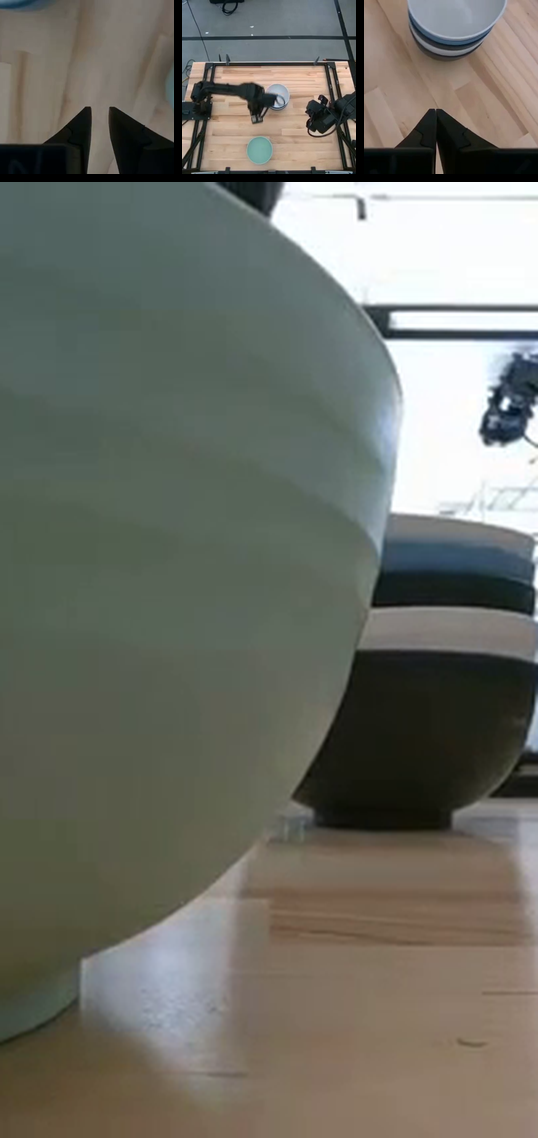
Where along the depth axis is the blue bowl at (453,42), counting from the camera in cm? Number only.
=> 24.3
What is the distance between the camera and the spot at pixel (425,62) in cm? Number only.
=> 35.0
Determine whether the white bowl at (456,15) is positioned at a distance of less than 40 centimetres from the camera. True or false?
=> true
Depth reading at the spot at pixel (395,90) in cm? Number only.
=> 32.0
What depth does the camera see the spot at pixel (392,44) at in cm? Number only.
=> 34.5
Which is nearer to us in this shot, the spot at pixel (483,23) or the spot at pixel (492,33)?
=> spot at pixel (483,23)
What's the depth to the spot at pixel (450,88) in cm? Number only.
=> 34.6
camera to the spot at pixel (423,57) distance pls
(Unit: cm) Number only.
=> 35.2
